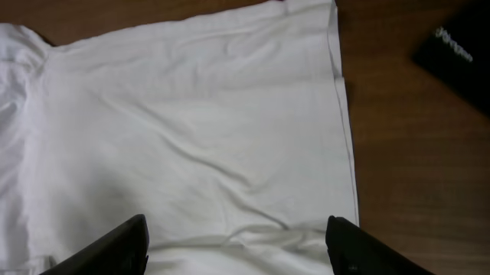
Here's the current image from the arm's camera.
The white cloth seen at (174, 121) is out of line with the gripper, and to fix that it must be moved in the image to the right.
From the camera's view, the small white logo seen at (441, 33) is located, with respect to the hand, on the right.
The vertical direction in the image that takes the gripper toward the small white logo seen at (441, 33) is up.
For the white cloth seen at (174, 121) versus the small white logo seen at (441, 33) in the camera frame, the vertical direction is down.
